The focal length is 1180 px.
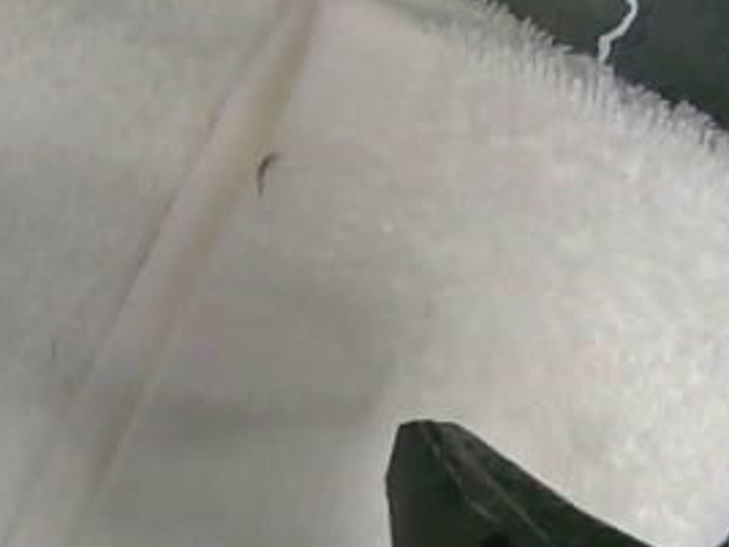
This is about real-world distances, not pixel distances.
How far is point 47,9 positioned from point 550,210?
0.259ft

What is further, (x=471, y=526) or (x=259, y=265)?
(x=259, y=265)

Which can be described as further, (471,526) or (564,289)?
(564,289)

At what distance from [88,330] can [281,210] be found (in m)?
0.04

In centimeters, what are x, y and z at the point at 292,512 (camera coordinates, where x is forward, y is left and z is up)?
(19.4, 1.2, -4.0)

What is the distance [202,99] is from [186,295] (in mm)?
30

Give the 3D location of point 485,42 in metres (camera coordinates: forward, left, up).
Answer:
(0.171, -0.016, 0.032)

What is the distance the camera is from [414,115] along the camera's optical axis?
17.3cm

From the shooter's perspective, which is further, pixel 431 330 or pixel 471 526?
pixel 431 330

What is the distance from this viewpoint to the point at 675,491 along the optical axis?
20.4 centimetres

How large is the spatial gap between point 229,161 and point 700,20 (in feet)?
0.23

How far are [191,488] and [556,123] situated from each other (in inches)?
3.16

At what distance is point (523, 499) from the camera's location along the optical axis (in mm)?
114

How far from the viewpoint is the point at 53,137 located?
0.17 m

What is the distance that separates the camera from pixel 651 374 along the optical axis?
19.5 centimetres

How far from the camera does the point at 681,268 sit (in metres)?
0.19

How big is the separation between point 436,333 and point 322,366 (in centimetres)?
1.8

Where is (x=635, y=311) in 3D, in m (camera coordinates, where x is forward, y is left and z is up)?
(0.190, -0.041, -0.006)

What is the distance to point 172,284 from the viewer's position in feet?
0.58

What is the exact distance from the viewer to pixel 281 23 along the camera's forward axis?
16.5 centimetres

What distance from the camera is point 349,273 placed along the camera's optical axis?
0.592 ft
